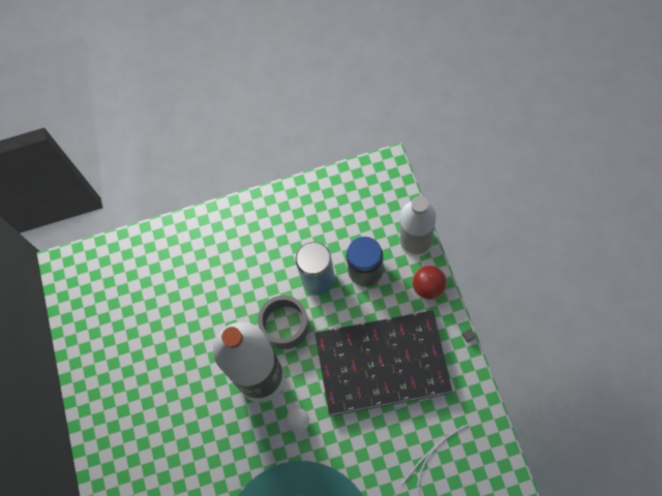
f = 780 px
1. Relative to the camera, is the bottle at x=249, y=362 farther off than pixel x=306, y=286?
No.
2. is pixel x=660, y=168 behind the can at x=316, y=268 depth-wise
Yes.
3. Give me the depth of the ball at x=297, y=420. Report lengths in metres.
Around 1.38 meters.
4. is the book at x=382, y=363 nearer to camera compared to pixel x=460, y=86
Yes.
5. Roughly how far is the bottle at x=249, y=362 from the book at x=382, y=363 in the actual scene (metres)?
Around 0.31 meters.
6. Work out how far pixel x=571, y=143 is from the camera's viewpoint. Report lengths in metres.
Around 2.47 meters.
